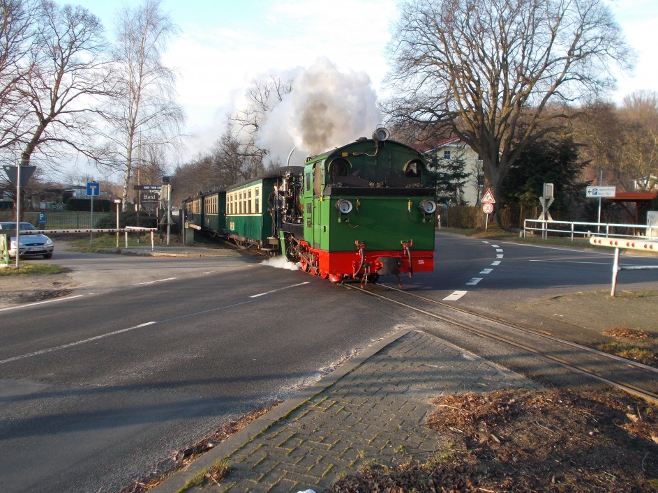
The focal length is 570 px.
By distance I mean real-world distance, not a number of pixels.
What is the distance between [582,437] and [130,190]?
36737 mm

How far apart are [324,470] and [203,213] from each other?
34.7 metres

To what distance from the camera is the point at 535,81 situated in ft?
112

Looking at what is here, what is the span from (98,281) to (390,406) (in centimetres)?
1125

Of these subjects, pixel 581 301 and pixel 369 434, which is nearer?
pixel 369 434

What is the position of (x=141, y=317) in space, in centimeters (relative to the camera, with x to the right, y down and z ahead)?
(-290, 110, 892)

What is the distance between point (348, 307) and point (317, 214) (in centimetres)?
273

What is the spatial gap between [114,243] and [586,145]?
90.8ft

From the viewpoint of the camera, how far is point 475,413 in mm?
4323

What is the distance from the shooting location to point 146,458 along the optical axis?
3.88 m

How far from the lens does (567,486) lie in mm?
3278

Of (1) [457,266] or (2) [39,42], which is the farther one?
(2) [39,42]

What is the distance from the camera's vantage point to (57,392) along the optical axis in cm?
529

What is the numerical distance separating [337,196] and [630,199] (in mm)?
32775

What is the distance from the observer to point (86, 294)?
11812mm

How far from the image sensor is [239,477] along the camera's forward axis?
3.36 m

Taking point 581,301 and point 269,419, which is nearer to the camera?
point 269,419

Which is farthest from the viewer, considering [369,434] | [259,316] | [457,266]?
[457,266]

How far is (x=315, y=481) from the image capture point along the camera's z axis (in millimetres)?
3307

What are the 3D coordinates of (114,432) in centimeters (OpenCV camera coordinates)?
(-160, 139, 435)

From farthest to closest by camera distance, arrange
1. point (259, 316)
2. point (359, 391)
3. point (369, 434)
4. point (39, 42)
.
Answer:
point (39, 42)
point (259, 316)
point (359, 391)
point (369, 434)

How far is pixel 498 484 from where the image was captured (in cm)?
325

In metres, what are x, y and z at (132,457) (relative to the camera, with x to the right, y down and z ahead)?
(-1.32, 1.42, 3.92)
